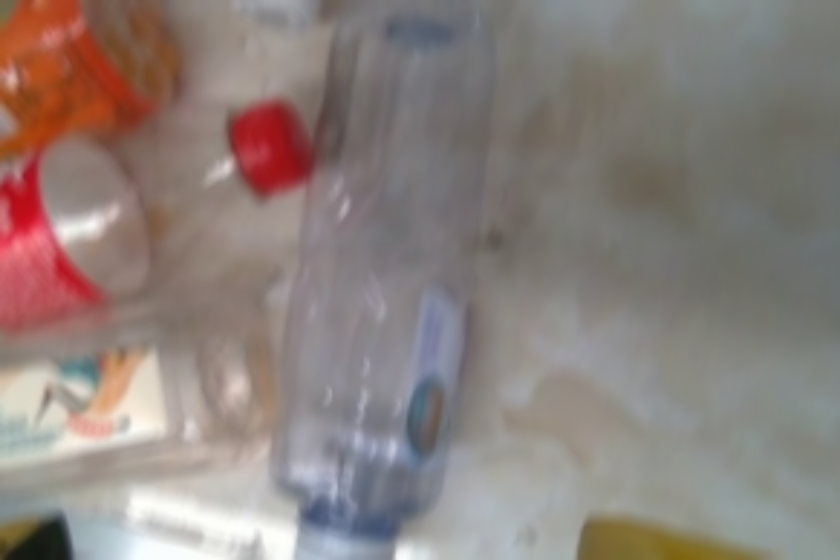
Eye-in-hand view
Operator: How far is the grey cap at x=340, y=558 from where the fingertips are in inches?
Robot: 4.9 inches
